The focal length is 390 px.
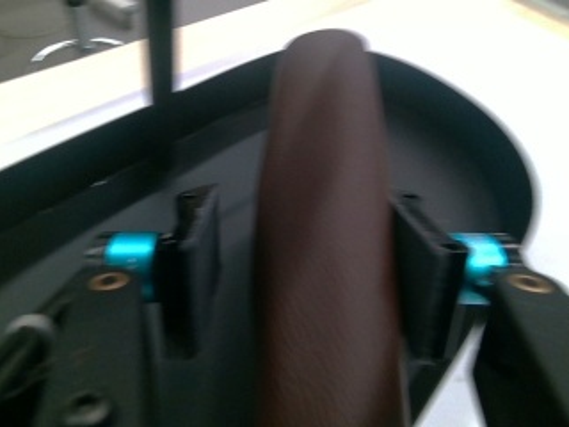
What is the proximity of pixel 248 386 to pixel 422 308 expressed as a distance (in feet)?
0.253

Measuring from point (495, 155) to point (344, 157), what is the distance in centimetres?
14.8

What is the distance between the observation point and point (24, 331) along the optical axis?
6.1cm

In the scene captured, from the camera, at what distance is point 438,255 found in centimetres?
7.5

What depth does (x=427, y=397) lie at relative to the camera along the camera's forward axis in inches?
5.07

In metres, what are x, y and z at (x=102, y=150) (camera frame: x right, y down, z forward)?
(-0.077, -0.027, 0.157)

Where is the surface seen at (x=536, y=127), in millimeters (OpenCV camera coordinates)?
(163, -56, 259)

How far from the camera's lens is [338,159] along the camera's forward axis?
0.095 metres

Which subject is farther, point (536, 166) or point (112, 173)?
point (536, 166)

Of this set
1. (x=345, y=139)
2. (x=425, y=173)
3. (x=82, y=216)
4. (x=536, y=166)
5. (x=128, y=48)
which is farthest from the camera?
(x=128, y=48)

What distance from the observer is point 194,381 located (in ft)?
0.427

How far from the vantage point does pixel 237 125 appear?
0.685 feet

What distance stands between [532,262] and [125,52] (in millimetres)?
269

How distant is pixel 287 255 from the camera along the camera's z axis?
87 millimetres

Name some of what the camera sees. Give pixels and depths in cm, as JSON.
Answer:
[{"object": "brown disc", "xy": [324, 232], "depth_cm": 8.6}]

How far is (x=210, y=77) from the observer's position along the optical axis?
0.182 metres

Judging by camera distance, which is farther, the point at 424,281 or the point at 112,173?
the point at 112,173

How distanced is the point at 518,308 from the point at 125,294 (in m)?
0.067
